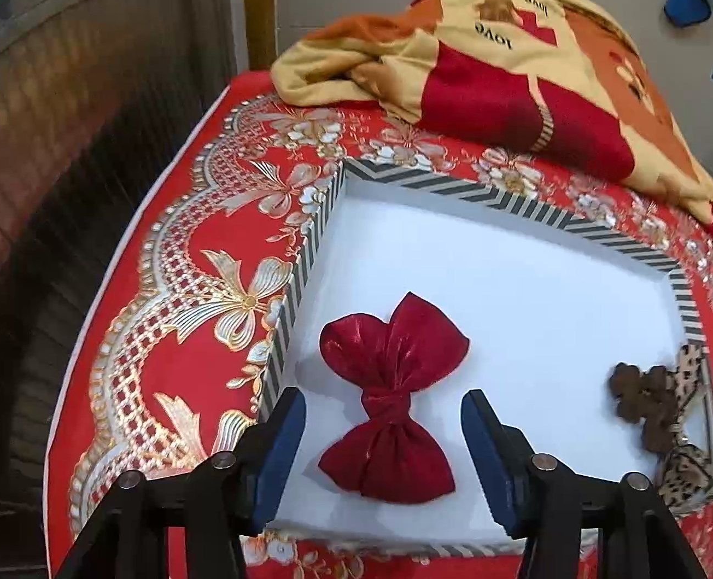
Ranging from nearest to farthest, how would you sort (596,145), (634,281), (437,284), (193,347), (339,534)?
1. (339,534)
2. (193,347)
3. (437,284)
4. (634,281)
5. (596,145)

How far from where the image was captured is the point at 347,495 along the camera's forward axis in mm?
146

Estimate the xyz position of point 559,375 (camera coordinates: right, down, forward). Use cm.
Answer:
(13.2, 5.4, 18.6)

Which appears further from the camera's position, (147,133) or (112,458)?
(147,133)

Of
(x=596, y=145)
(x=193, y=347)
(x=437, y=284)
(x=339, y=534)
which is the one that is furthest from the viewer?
(x=596, y=145)

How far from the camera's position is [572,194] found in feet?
0.97

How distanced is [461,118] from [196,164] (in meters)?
0.26

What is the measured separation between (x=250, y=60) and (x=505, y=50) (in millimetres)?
469

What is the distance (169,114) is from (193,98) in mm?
70

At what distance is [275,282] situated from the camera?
0.694ft

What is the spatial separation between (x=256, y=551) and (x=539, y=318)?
0.743 feet

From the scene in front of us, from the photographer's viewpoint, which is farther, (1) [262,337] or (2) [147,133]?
(2) [147,133]

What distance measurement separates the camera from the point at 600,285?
0.751 feet

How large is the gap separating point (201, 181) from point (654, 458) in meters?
0.43

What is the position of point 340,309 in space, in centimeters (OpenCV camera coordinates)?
(-0.9, 1.2, 20.1)

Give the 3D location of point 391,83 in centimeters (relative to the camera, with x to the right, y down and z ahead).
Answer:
(3.2, -21.5, 30.4)

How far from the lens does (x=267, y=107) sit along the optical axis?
1.088 ft

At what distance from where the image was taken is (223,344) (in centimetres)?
18.7

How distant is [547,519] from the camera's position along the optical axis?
0.164 feet

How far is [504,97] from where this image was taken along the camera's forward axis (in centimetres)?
29.7

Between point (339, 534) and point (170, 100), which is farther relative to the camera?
point (170, 100)

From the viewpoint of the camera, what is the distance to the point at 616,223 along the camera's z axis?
28.2 cm

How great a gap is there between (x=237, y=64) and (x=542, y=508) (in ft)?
2.39
